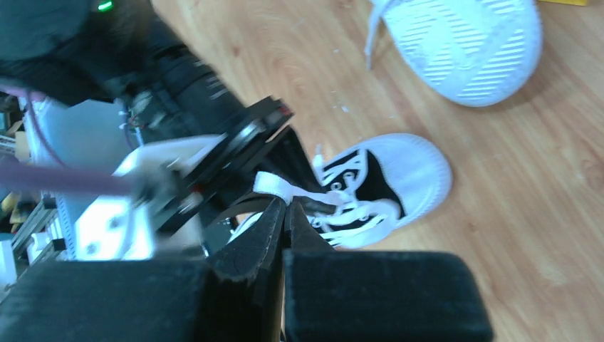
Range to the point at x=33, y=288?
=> 3.2 centimeters.
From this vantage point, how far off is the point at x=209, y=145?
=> 14.9 centimeters.
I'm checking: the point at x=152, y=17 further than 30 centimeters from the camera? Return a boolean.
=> False
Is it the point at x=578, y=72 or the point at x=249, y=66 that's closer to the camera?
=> The point at x=578, y=72.
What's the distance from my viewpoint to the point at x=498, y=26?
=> 22.0 centimeters.
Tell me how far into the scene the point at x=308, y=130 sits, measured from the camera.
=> 37.6 centimeters.
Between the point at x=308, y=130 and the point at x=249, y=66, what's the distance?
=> 13.6 centimeters.
